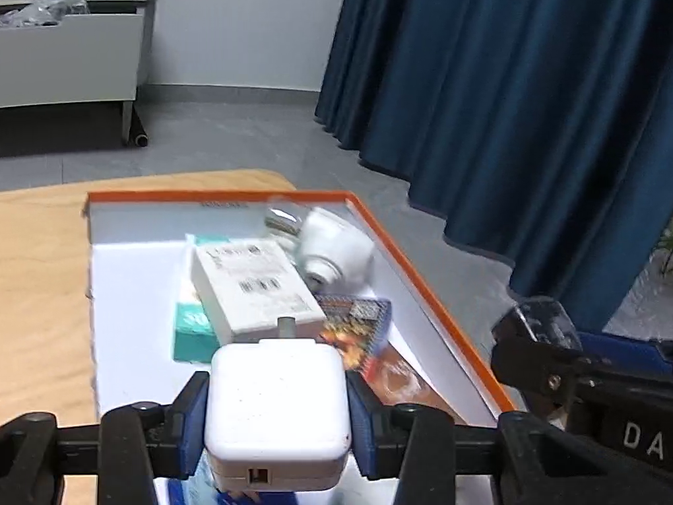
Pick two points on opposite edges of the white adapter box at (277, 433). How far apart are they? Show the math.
Physical span ≈ 4.4 cm
Opposite edges: (277, 339), (277, 490)
Span in pixels = 490 − 339 = 151 px
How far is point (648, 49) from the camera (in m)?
0.72
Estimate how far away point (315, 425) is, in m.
0.13
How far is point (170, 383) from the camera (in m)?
0.29
